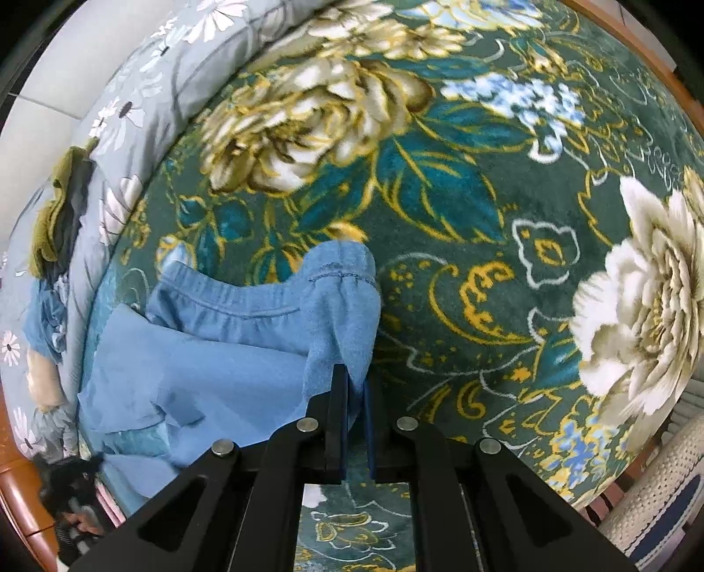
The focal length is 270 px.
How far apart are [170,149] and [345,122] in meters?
0.25

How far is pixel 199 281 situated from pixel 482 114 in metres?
0.27

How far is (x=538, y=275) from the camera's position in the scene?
0.15 meters

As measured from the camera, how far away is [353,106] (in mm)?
186

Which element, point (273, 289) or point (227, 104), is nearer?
point (273, 289)

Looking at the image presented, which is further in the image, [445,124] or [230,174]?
[230,174]

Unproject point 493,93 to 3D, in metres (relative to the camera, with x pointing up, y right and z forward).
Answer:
(0.175, 0.120, 0.152)

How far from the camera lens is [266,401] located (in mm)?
167

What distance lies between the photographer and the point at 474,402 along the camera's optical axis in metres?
0.16

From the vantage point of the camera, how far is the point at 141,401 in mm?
232

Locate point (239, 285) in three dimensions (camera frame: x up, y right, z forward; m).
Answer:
(0.013, -0.093, 0.211)

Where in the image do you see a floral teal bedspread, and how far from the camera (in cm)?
(462,229), 16.3 cm

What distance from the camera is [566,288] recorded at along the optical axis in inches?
5.54

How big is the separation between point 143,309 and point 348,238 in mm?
271

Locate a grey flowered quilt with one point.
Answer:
(132, 115)

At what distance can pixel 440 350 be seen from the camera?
0.17 meters

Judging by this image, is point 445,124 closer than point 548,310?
No

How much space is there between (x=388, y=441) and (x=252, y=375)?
120mm

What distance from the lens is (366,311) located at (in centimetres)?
13.4
